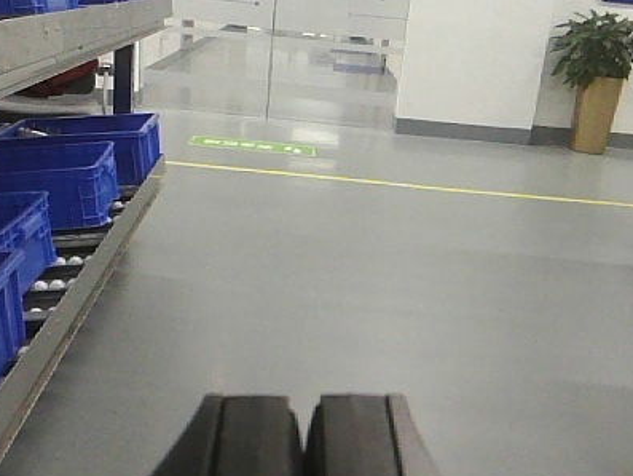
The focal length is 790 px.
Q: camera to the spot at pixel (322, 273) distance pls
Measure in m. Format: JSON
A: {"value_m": 2.80}
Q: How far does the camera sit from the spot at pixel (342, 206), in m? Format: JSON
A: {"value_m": 3.64}
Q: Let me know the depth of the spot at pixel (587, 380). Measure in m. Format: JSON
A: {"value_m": 2.24}
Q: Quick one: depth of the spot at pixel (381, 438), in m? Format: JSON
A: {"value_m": 0.10}
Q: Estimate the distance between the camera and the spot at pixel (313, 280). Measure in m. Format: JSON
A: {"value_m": 2.74}
